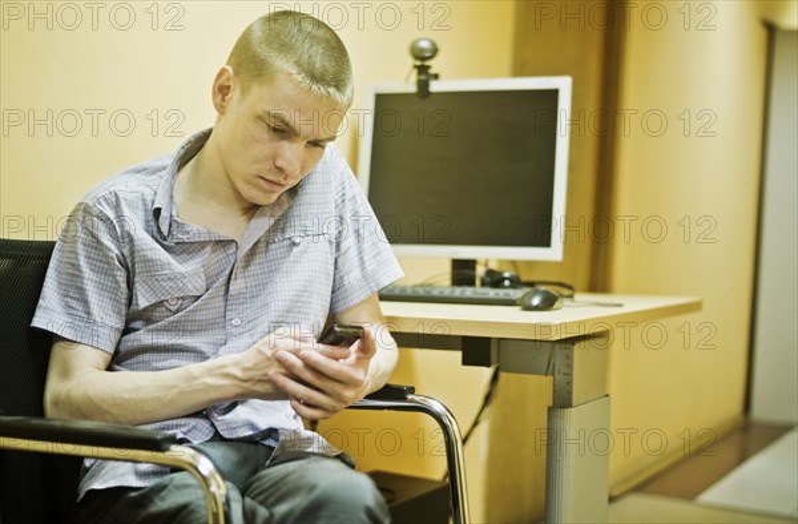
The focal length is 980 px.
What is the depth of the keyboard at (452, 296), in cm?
209.6
